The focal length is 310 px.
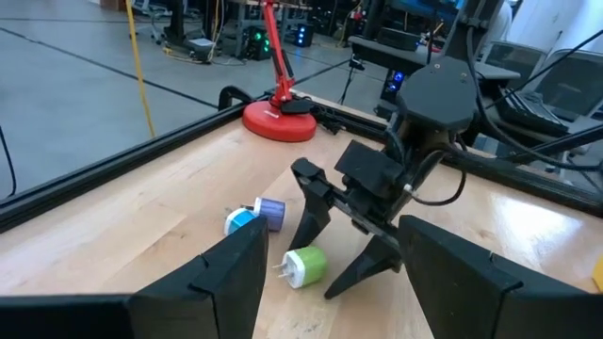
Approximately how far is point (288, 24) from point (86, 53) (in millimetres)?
2868

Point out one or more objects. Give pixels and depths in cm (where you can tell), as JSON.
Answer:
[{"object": "light blue adapter", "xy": [239, 219]}, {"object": "small green plug adapter", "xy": [303, 266], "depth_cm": 28.5}]

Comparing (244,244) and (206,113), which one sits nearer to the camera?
(244,244)

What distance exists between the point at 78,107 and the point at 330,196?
8.188 ft

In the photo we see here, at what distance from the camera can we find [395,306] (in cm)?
29.9

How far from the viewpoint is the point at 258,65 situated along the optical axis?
4.27m

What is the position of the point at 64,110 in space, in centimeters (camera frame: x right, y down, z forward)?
(-165.1, -42.8, 208.0)

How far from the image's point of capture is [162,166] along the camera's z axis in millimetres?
414

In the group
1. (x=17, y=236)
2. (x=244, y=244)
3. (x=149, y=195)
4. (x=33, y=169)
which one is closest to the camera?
(x=244, y=244)

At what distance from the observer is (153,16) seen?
4.59 m

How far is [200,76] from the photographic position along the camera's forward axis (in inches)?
130.87

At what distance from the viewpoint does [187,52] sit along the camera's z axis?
386.2 centimetres

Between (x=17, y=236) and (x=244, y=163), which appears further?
(x=244, y=163)

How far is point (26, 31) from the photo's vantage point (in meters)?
3.37

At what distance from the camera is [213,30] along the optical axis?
406.8 centimetres

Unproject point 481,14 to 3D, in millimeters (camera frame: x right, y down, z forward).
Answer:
(185, -165, 315)

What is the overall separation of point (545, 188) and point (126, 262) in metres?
0.71

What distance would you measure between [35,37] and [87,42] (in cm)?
45.3
